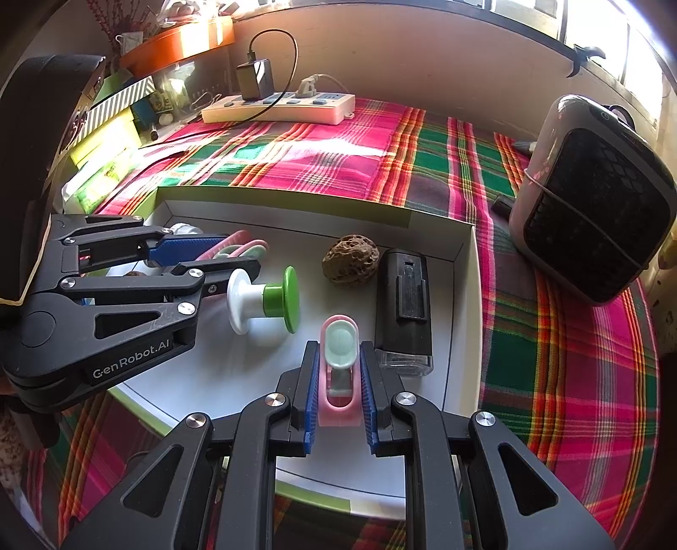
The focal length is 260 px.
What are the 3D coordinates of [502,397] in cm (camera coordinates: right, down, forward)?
(8.9, 6.2, 11.0)

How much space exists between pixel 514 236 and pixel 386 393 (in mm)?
152

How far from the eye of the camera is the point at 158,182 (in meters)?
0.239

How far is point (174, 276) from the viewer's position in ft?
0.323

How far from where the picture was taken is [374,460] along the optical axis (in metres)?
0.098

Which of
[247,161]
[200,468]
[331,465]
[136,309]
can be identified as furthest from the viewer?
[247,161]

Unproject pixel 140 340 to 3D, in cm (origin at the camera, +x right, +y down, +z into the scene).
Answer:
(-6.4, 1.8, 6.6)

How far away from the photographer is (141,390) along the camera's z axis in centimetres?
11.4

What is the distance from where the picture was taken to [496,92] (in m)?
0.284

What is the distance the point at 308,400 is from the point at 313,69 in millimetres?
555

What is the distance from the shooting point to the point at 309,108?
27.8 cm

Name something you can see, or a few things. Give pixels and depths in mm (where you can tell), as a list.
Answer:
- power strip [279,108]: 290 mm
- heater [593,199]
- large walnut [350,261]: 130 mm

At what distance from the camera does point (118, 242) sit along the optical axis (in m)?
0.101

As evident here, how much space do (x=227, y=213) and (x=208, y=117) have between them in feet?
1.013

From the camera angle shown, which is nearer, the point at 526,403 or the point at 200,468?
the point at 200,468

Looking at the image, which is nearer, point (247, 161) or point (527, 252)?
point (527, 252)

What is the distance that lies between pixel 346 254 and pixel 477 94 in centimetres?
42.6

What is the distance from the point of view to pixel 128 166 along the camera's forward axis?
257mm
